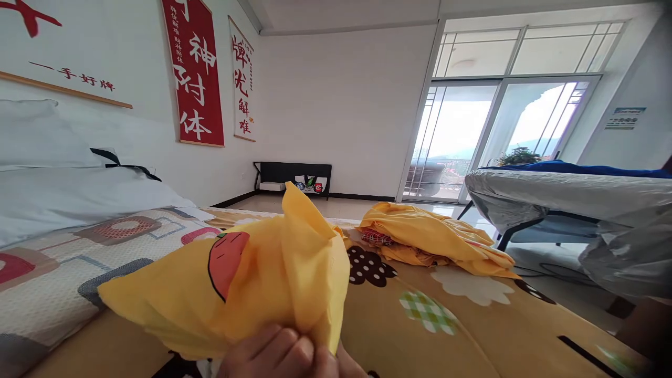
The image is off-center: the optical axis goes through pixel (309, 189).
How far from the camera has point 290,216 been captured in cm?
21.5

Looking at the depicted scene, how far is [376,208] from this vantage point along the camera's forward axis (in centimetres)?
77.9

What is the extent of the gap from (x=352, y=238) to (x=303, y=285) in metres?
0.62

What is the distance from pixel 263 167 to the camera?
2613mm

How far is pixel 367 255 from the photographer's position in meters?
0.60

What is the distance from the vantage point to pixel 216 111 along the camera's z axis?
5.176 ft

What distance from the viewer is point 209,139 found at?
159.2 cm

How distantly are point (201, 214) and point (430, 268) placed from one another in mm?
1001

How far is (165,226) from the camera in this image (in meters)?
0.54

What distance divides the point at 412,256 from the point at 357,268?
7.62 inches

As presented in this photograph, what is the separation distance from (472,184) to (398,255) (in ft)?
4.18

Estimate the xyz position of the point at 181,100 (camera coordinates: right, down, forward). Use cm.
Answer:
(-97.6, -89.9, 124.8)

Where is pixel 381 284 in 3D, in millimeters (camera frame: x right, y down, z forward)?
(207, 361, 463)

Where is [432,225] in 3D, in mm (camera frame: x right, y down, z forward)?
(382, 153, 504)

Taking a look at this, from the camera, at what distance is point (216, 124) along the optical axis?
161.7cm

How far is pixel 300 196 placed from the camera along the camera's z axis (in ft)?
0.76
